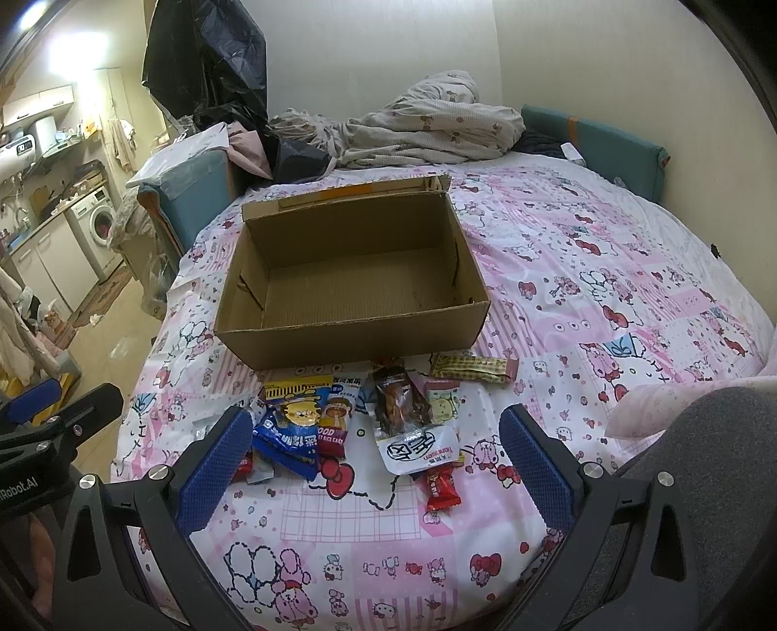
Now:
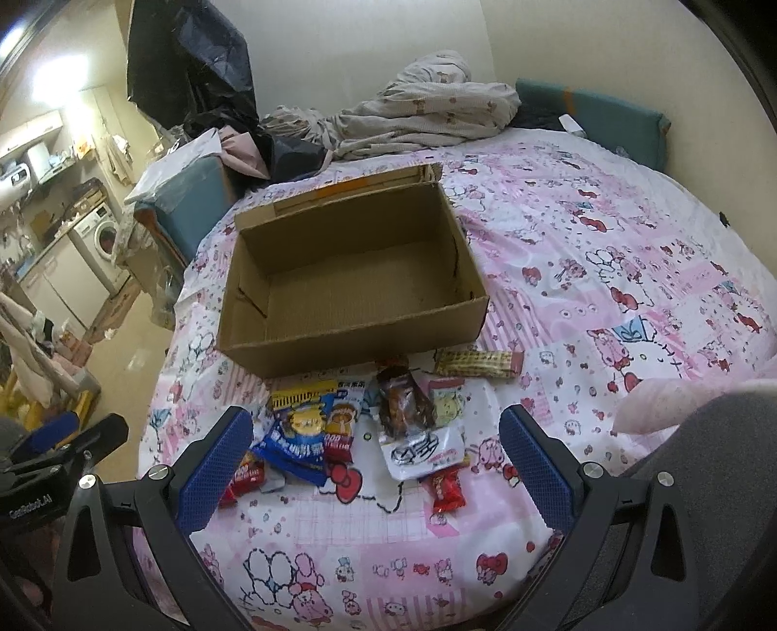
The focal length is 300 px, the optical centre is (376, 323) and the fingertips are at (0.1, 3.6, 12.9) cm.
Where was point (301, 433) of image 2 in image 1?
[295, 424]
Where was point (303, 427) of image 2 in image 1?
[298, 418]
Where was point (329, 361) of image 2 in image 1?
[324, 357]
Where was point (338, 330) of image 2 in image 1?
[341, 322]
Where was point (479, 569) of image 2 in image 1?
[472, 569]
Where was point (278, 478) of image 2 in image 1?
[267, 469]
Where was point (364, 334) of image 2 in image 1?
[366, 329]
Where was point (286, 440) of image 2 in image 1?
[279, 430]
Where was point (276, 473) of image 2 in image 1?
[265, 463]
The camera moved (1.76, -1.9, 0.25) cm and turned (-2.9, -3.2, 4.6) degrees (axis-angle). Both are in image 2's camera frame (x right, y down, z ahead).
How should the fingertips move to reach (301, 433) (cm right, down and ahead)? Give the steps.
In image 1: (295, 424)
Lens distortion: too large to triangulate
Depth by eye ≈ 25.9 cm
Right of the camera ≈ -7.0 cm
Down from the camera ≈ 10.3 cm
Offset = (right, down, depth) − fingertips = (-7.0, 10.3, 25.9) − (0.1, 3.6, 12.9) = (-7.1, 6.7, 13.0) cm
Between the fingers? no
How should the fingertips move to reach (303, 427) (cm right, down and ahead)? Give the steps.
In image 1: (298, 418)
Lens distortion: small
With the camera's turn undone = (298, 418) rotated by (2.9, 3.2, -4.6) degrees = (324, 406)
Shift in x = 324 − 303 = 21 px
Pixels from centre = 324 − 376 = -52 px
Depth = (focal length × move right − pixels from centre × move ahead) / shift = (300 × 1.76 − (-52) × 0.25) / 21 = (528 − (-13)) / 21 = 541 / 21 = 25.8 cm
Right of the camera ≈ -6.7 cm
Down from the camera ≈ 9.6 cm
Offset = (right, down, depth) − fingertips = (-6.7, 9.6, 25.8) − (0.1, 3.6, 12.9) = (-6.8, 6.0, 12.9) cm
Between the fingers? no
